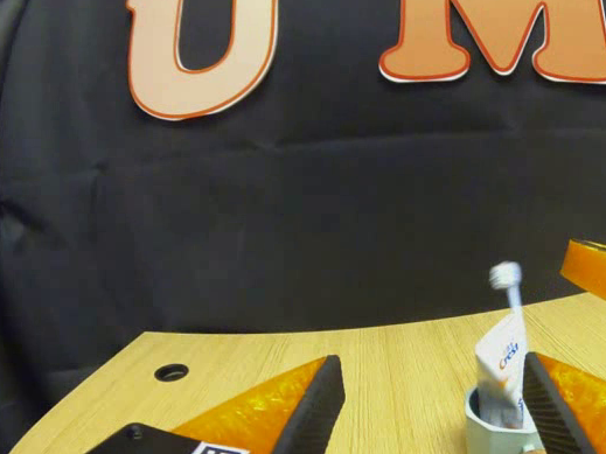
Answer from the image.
Q: i need the depth for the toothpaste tube at pixel (503, 361)
A: Approximately 192 mm.
Q: What is the distance between the camera and point (551, 311)?
A: Approximately 486 mm.
Q: What is the Euclidean distance between point (151, 76) and point (197, 162)?
A: Approximately 187 mm.
Q: Give me the range from the camera to point (179, 403).
A: Approximately 445 mm.
Q: At what distance from the camera does point (197, 162) appear?
A: Approximately 556 mm.
Q: Which is nearer to us in this shot, point (300, 267) or point (370, 371)?
A: Point (370, 371).
Q: I need to know if point (457, 346) is closer than 1000 mm to the camera. (Y/N)
A: Y.
